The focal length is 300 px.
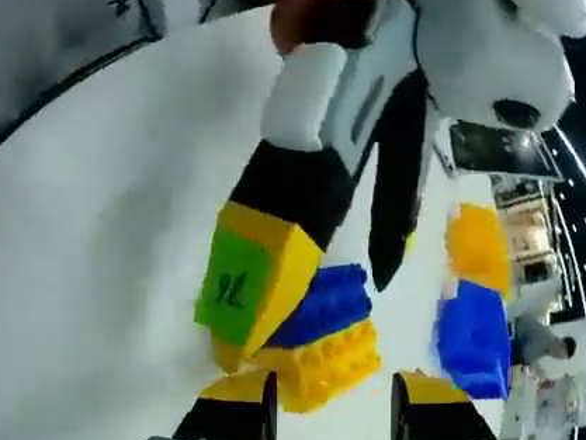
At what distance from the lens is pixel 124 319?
105mm

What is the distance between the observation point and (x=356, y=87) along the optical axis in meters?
0.078

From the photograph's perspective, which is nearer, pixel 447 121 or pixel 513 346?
pixel 447 121

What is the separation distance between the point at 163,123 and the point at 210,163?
0.115 feet

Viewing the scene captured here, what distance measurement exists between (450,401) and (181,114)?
177mm

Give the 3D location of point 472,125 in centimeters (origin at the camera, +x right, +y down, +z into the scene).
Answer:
(42.8, -23.8, 60.1)

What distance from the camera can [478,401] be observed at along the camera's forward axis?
42.3 centimetres

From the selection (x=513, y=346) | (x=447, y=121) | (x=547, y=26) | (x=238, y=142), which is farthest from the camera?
(x=513, y=346)

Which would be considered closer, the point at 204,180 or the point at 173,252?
the point at 173,252

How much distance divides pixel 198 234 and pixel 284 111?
8.8cm

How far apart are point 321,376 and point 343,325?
2.8cm

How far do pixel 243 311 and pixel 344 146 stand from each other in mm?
57

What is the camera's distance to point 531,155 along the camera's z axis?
0.478 m

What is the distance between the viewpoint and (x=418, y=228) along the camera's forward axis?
13.50 inches

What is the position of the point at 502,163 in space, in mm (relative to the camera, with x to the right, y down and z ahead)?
(418, -121, 486)

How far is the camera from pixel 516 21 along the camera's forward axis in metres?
0.065

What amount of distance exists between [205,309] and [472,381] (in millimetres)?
392

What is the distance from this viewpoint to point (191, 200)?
0.145 m

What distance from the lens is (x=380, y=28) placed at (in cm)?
7.5

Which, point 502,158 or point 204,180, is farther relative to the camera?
point 502,158

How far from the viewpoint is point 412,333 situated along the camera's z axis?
27.1 centimetres

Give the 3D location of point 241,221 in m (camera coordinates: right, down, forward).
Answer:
(-0.015, 0.000, 0.087)

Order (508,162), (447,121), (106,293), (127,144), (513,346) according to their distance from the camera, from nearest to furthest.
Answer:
(106,293)
(127,144)
(508,162)
(447,121)
(513,346)
